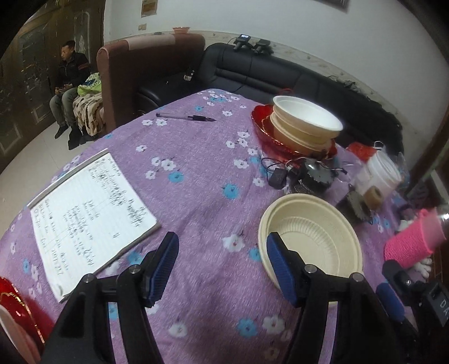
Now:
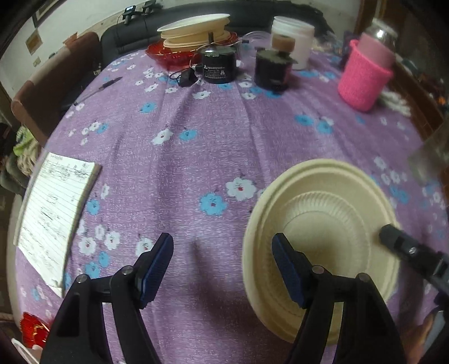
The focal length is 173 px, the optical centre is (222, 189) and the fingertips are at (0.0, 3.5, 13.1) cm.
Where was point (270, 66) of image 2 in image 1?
[351, 212]
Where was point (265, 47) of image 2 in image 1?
[355, 187]
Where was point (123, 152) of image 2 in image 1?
[190, 231]
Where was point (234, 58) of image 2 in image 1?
[328, 187]
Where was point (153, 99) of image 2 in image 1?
[239, 184]
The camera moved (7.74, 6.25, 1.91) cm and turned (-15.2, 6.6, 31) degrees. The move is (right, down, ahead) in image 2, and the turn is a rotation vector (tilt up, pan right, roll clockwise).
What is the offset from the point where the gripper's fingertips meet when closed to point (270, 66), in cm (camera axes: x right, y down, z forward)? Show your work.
In image 1: (351, 212)
Lens distortion: too large to triangulate
Estimated depth: about 19.0 cm
Right of the camera: about 6.7 cm
Down from the camera: about -17.3 cm
Offset = (right, down, depth) - fingertips = (6.7, -17.3, 19.0) - (0.0, 3.5, 13.1) = (6.7, -20.8, 5.9) cm
Between the fingers? no
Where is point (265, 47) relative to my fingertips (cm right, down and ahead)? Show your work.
In image 1: (355, 187)
Lens distortion: too large to triangulate
Estimated depth: about 19.1 cm
Right of the camera: about 6.5 cm
Down from the camera: about -21.7 cm
Offset = (right, down, depth) - fingertips = (6.5, -21.7, 19.1) - (0.0, 3.5, 13.1) = (6.5, -25.2, 6.0) cm
Between the fingers? no
